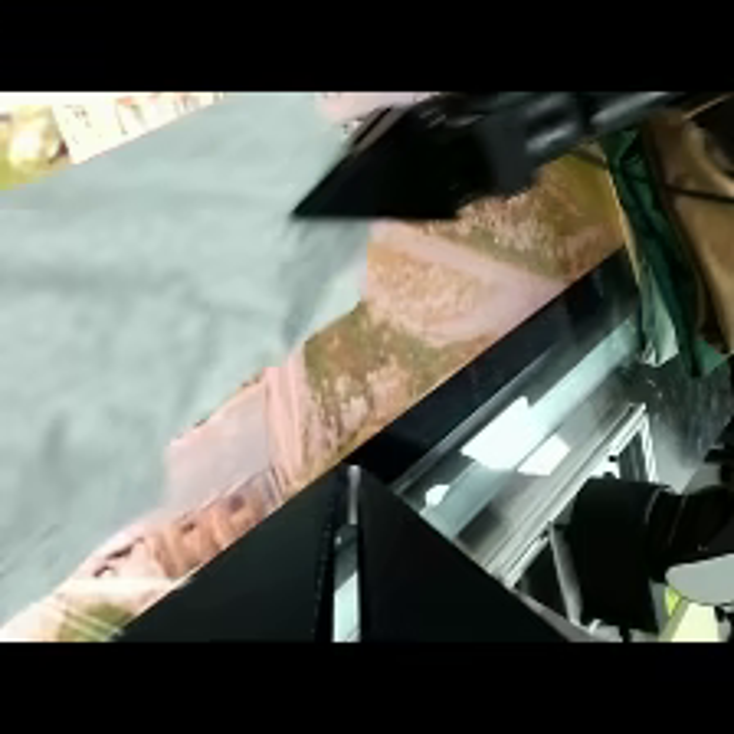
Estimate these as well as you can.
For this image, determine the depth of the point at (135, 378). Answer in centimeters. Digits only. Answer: 41.2
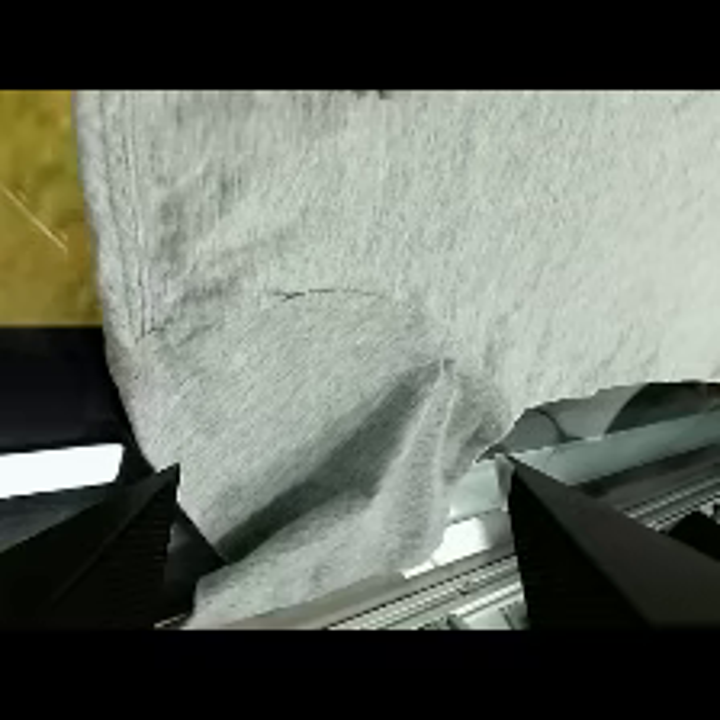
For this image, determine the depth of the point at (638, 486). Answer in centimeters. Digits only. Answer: 60.8
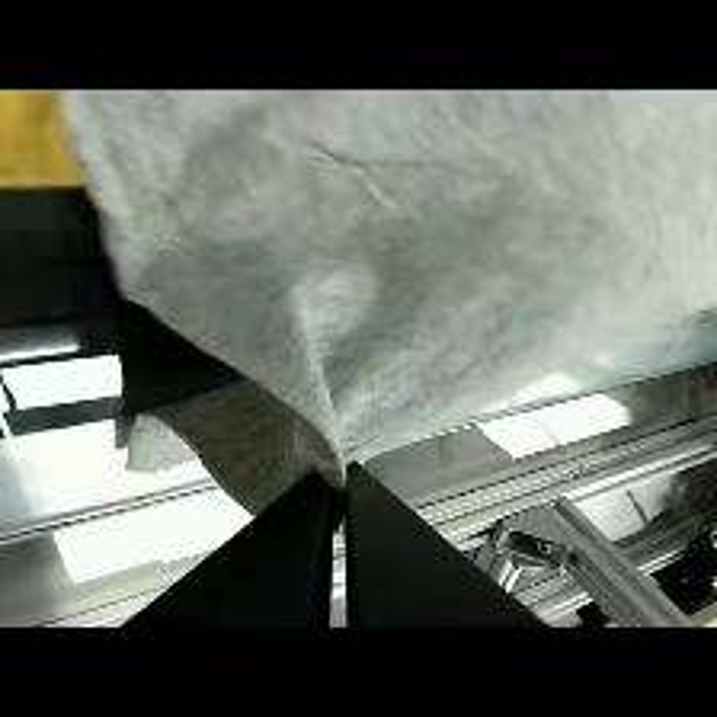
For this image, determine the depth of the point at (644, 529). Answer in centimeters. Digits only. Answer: 58.3
